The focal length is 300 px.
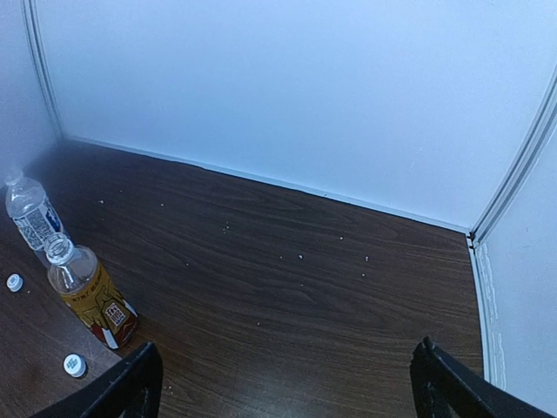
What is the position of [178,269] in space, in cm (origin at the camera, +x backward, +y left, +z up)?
(-43.4, 16.1, -9.7)

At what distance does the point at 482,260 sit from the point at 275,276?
1.389 ft

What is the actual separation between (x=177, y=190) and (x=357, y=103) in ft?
1.256

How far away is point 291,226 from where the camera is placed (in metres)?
0.523

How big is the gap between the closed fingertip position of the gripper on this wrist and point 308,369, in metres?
0.291

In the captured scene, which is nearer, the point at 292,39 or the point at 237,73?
the point at 292,39

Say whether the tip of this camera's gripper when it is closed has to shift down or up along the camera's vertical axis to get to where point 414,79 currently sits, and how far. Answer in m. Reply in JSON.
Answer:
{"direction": "up", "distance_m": 0.264}

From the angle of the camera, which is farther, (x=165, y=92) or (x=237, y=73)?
(x=165, y=92)

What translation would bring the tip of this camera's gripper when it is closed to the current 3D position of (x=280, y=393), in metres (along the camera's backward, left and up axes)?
(-0.221, 0.004, -0.173)

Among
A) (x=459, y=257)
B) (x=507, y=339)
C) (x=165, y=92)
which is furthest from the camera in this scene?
(x=165, y=92)

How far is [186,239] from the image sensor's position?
481 mm

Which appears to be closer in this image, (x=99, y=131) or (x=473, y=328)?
(x=473, y=328)

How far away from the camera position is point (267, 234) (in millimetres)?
506

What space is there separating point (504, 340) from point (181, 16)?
31.84 inches

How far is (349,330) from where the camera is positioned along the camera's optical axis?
0.384m

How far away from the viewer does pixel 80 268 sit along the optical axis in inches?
9.76

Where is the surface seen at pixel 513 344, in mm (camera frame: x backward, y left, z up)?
(-333, -367, -218)

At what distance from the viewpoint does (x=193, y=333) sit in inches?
14.21

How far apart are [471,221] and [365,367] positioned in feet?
1.354

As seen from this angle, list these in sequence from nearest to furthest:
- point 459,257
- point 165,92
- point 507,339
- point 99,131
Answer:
point 507,339 < point 459,257 < point 165,92 < point 99,131

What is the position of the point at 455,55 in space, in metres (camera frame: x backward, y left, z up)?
(-0.374, -0.277, 0.243)

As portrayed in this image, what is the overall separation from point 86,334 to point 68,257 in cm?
17.7

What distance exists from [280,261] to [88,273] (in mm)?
289

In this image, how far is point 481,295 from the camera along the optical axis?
0.437 meters

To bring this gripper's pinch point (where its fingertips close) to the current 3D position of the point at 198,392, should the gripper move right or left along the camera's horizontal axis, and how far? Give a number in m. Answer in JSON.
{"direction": "left", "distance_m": 0.104}

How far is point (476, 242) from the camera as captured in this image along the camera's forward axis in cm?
54.2

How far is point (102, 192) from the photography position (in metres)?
0.548
